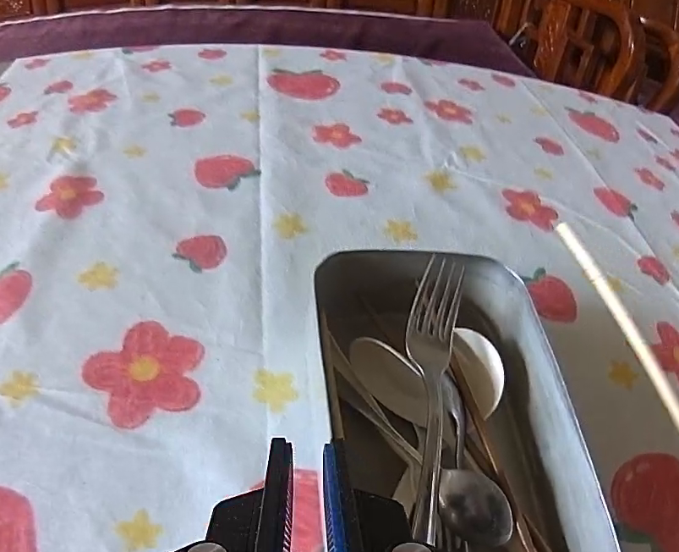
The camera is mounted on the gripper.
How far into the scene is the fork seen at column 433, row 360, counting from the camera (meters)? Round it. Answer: It's about 0.25m away.
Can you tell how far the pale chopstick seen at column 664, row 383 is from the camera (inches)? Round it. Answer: I'd say 13in.
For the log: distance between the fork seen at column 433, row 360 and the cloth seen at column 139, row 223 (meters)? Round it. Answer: Straight line: 0.23m.
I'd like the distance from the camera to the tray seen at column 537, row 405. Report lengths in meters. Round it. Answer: Somewhere near 0.26m.
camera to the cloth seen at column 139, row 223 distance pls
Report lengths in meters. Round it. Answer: Depth: 0.35m.
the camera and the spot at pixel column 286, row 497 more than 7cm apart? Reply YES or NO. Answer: YES
